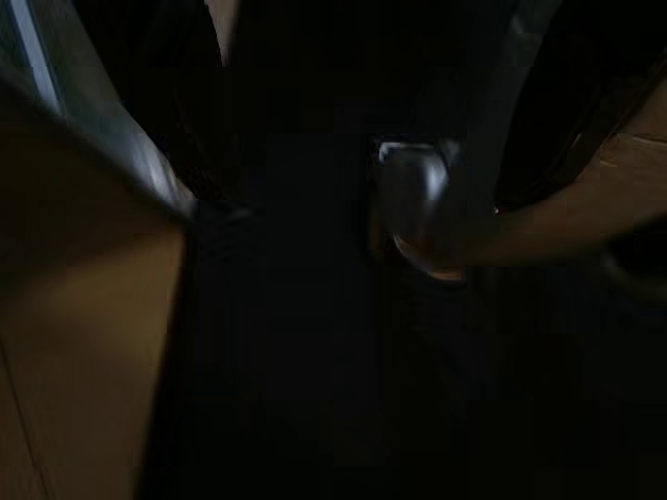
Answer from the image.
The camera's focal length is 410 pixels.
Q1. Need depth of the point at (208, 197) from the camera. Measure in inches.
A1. approx. 3.6 inches

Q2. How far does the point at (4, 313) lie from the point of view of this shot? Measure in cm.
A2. approx. 82.3 centimeters

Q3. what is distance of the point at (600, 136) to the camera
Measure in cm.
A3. approx. 7.4 centimeters

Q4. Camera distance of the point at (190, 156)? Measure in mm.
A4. approx. 79 millimeters

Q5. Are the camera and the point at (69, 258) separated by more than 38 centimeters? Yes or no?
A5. yes

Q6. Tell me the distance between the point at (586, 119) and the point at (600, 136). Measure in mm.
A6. approx. 5 millimeters

